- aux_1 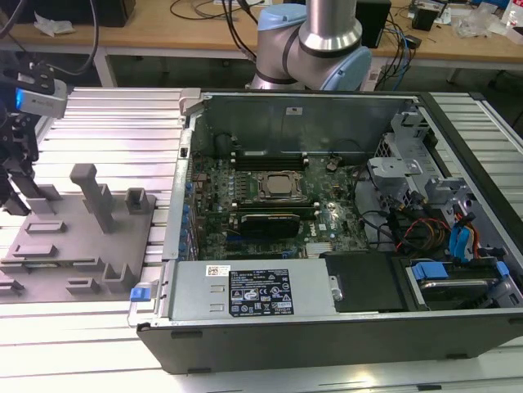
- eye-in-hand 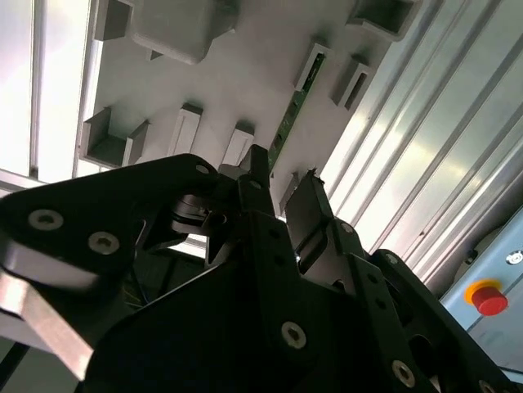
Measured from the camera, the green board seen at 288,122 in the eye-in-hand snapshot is 0.275 m away.
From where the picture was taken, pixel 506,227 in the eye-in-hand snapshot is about 0.305 m away.
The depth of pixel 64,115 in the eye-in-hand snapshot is 0.285 m.
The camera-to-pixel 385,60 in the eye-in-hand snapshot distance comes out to 0.262 m.
